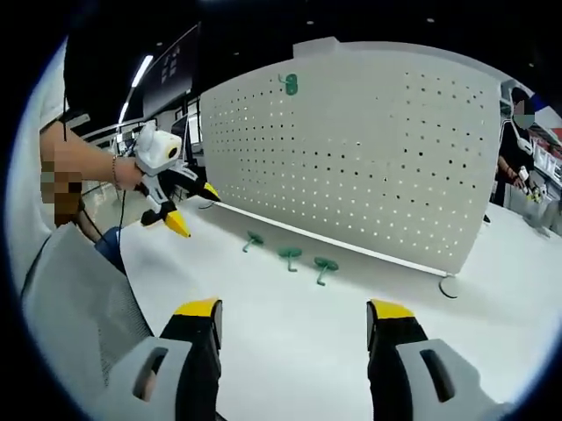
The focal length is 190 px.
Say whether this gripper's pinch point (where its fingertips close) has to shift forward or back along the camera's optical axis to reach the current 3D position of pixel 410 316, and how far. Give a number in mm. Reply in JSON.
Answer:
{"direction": "back", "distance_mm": 53}

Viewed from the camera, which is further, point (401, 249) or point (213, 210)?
point (213, 210)

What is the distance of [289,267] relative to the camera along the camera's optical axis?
1.035 ft

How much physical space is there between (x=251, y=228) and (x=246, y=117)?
0.874 ft

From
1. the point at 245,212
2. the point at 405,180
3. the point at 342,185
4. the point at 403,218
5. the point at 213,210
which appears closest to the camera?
the point at 405,180

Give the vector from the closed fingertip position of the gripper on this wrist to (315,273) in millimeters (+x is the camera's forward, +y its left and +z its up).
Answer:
(175, -30, -42)

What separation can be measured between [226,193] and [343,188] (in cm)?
36.0

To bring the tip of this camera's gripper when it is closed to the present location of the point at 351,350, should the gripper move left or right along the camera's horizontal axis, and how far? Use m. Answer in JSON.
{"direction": "right", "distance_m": 0.061}

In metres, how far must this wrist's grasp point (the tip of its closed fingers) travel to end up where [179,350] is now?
0.096

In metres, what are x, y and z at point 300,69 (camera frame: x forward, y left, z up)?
(0.264, -0.018, 0.269)

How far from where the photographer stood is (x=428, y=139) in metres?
0.203

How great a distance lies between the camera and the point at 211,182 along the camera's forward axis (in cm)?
56.5

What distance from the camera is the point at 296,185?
1.235 feet

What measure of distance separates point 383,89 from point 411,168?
131 mm

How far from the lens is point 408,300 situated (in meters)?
0.226

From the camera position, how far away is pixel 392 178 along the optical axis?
0.262 metres

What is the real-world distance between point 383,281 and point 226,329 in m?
0.252

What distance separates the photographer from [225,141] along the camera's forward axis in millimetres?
450

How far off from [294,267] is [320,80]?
33.5 centimetres

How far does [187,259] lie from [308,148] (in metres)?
0.323

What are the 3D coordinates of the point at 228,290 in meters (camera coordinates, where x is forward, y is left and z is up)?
(0.265, 0.098, -0.119)

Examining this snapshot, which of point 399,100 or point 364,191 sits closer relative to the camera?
point 399,100

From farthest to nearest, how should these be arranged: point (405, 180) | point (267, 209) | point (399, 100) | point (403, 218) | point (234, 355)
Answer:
1. point (267, 209)
2. point (403, 218)
3. point (405, 180)
4. point (399, 100)
5. point (234, 355)

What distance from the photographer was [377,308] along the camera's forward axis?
0.299 feet

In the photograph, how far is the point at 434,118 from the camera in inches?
7.22

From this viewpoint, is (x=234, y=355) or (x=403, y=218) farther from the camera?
(x=403, y=218)

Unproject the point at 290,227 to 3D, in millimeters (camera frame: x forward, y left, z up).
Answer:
(431, 2, -28)
